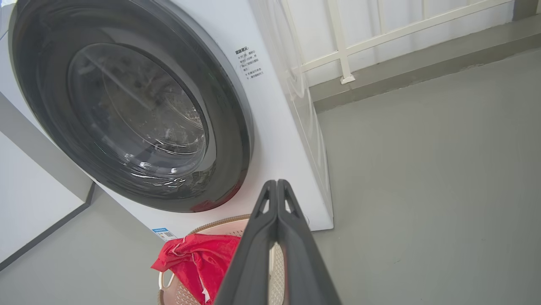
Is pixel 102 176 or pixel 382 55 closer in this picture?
pixel 102 176

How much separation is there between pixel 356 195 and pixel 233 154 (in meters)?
0.403

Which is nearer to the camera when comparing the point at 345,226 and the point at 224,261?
the point at 224,261

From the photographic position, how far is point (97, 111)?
43.1cm

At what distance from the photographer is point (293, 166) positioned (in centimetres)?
40.6

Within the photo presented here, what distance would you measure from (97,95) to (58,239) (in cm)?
135.5

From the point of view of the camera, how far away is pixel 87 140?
0.444 meters

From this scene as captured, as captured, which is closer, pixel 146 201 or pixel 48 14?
pixel 48 14

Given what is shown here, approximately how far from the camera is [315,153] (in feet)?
1.495

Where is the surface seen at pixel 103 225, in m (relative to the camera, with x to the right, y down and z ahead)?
(-0.883, 0.390, 1.069)

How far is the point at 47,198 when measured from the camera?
1.207 meters

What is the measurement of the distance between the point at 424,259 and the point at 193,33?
0.551 m

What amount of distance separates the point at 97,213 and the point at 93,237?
0.869ft

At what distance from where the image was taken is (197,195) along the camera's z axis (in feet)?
1.457

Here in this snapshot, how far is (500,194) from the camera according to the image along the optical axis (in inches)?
16.61

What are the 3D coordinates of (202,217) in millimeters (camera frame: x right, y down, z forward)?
(-181, 174, 554)

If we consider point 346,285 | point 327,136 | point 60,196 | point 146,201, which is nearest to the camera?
point 346,285

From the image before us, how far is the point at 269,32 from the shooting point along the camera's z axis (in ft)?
0.993

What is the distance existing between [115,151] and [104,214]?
990mm

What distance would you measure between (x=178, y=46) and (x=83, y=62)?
0.226 meters

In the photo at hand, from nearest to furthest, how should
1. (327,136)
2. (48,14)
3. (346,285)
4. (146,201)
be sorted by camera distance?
(48,14)
(346,285)
(146,201)
(327,136)

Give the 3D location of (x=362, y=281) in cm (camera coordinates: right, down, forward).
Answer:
(18.5, 25.7, 40.7)

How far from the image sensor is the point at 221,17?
27.5 centimetres
